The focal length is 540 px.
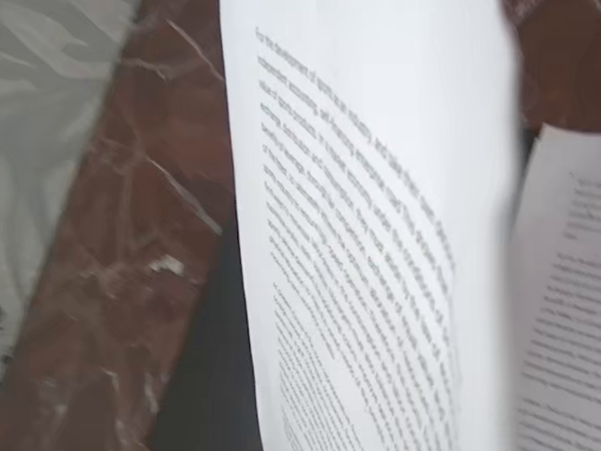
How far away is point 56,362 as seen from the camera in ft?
2.08

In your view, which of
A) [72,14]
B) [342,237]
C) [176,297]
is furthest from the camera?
[72,14]

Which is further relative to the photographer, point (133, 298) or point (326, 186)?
point (133, 298)

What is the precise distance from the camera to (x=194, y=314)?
0.51m

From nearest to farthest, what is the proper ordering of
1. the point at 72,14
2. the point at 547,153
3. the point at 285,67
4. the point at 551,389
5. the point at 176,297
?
the point at 285,67 → the point at 551,389 → the point at 547,153 → the point at 176,297 → the point at 72,14

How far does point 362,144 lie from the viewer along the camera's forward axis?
0.344 ft

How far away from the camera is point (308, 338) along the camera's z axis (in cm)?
15.6

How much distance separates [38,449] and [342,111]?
0.61 meters

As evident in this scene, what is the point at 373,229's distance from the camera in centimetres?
10.6

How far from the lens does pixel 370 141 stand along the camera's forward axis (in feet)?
0.33

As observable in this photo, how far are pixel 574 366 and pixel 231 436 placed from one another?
276 mm

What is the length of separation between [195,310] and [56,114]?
0.39m

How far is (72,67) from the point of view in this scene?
2.638 ft

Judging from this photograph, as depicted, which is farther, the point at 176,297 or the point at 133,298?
the point at 133,298

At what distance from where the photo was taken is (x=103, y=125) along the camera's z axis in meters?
0.72

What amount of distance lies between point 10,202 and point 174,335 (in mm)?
355

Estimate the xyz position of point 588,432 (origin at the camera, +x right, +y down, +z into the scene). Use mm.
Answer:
(156, 105, 260)

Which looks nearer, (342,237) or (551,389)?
(342,237)

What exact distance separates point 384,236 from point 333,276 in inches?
1.30

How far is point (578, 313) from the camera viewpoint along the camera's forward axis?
285 millimetres

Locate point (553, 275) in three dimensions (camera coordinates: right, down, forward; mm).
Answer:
(151, 26, 302)

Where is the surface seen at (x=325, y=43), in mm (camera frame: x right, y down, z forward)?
(6, -33, 117)

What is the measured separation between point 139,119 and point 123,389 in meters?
0.27
